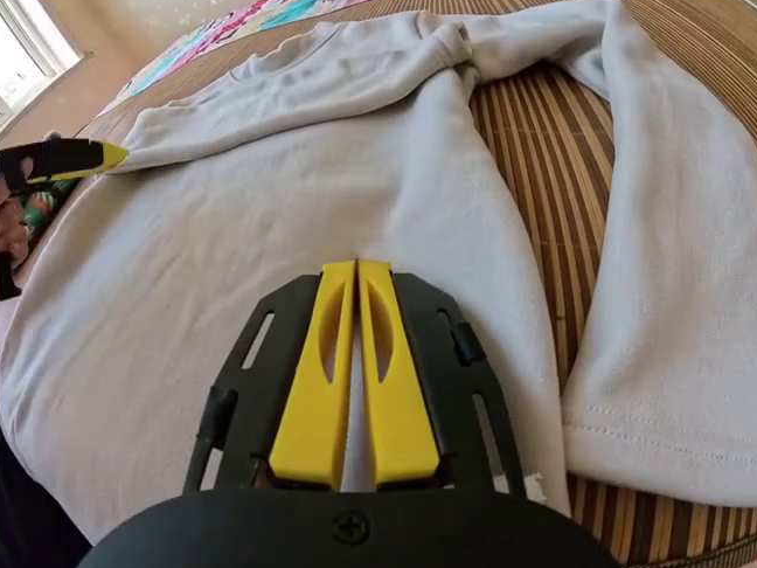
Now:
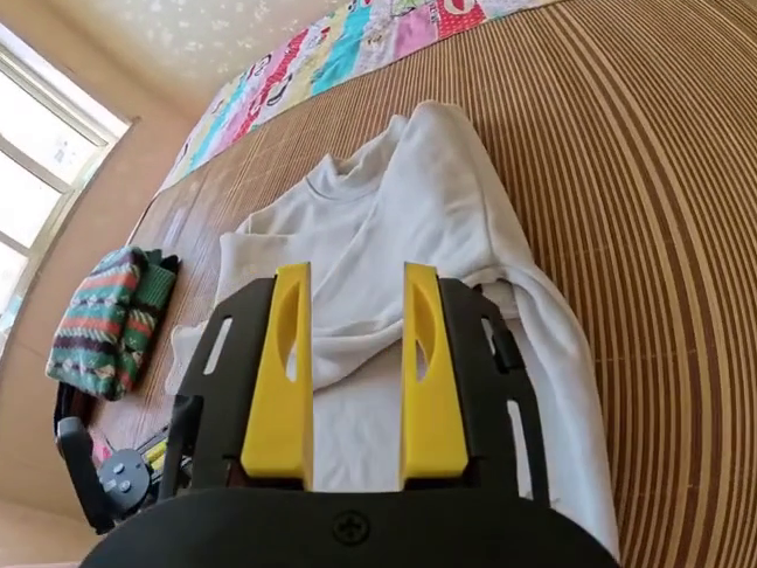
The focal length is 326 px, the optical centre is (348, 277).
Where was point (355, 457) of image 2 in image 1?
[189, 247]
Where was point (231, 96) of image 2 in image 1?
[185, 43]
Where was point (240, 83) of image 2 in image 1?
[197, 34]
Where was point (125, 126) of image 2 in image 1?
[76, 59]
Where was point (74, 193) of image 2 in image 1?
[10, 116]
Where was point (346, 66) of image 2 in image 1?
[297, 13]
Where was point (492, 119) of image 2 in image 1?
hidden
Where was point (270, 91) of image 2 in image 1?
[222, 35]
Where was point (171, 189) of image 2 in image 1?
[104, 115]
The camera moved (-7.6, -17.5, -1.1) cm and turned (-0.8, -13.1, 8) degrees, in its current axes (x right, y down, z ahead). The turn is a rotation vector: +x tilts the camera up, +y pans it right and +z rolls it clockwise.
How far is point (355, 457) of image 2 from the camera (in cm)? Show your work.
Same point in image 1: (189, 247)
Lens distortion: too large to triangulate
Depth ≈ 26.9 cm
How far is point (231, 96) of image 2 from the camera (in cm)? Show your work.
Same point in image 1: (185, 43)
Lens distortion: too large to triangulate
Depth ≈ 144.1 cm
